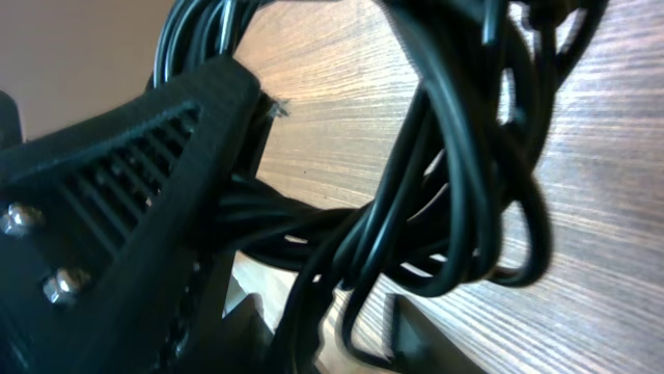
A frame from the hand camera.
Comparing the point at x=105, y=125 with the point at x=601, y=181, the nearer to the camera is the point at x=105, y=125.
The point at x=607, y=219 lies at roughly 142 mm from the camera.
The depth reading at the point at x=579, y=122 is 146 mm.
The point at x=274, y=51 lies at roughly 426 mm from the camera.
